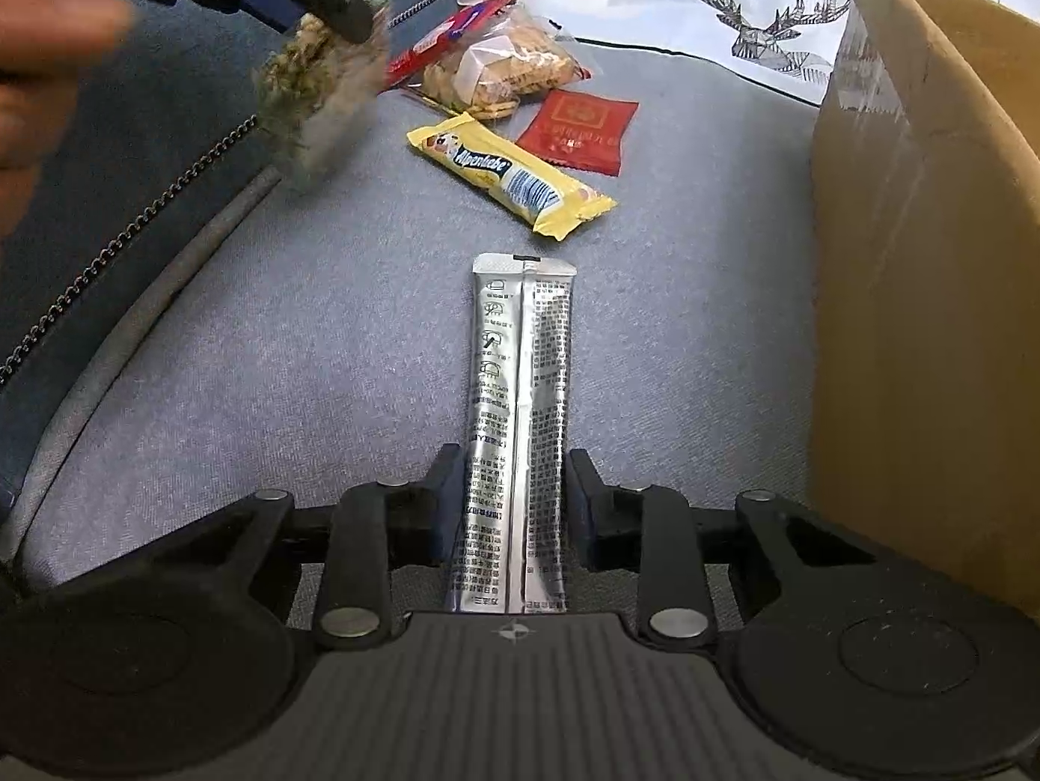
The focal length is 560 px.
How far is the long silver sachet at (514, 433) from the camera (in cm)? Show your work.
Real size ~ 2.6 cm
Edges: (469, 433), (566, 435)
Size in pixels = sqrt((566 - 469)**2 + (435 - 433)**2) = 97 px
Depth = focal length * real size / size in pixels = 560 * 2.6 / 97 = 15.0 cm
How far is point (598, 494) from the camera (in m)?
0.104
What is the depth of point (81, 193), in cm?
17.9
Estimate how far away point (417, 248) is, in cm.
24.3
